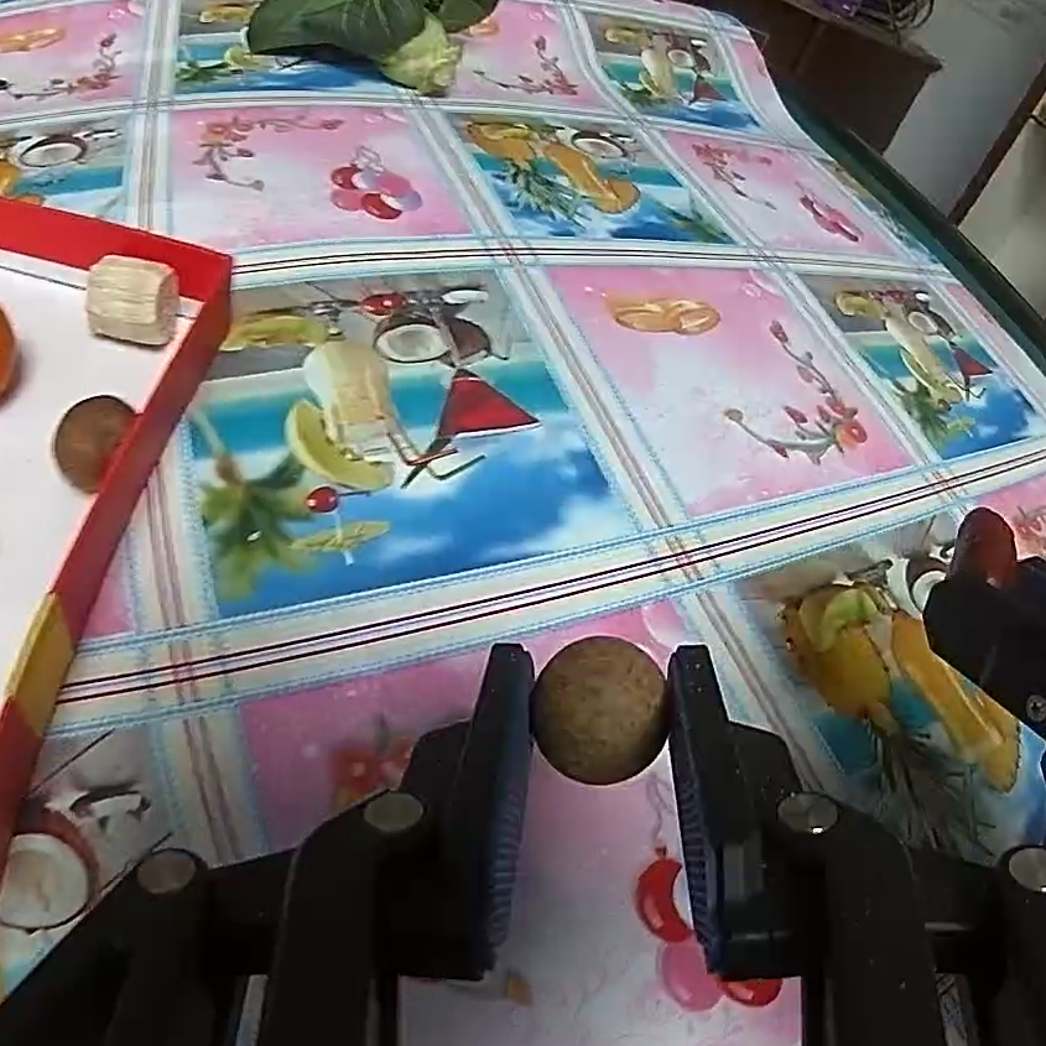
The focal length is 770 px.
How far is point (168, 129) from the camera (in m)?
0.28
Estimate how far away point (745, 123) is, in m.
0.50
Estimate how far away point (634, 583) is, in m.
0.21
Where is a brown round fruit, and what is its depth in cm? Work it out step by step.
Location: (597, 696)
Opposite edges: (599, 636), (599, 784)
Size in the image = 784 - 636 = 148 px
Physical size ≈ 2.2 cm
Distance = focal length × physical size / size in the image = 770 × 2.2 / 148 = 11.4 cm
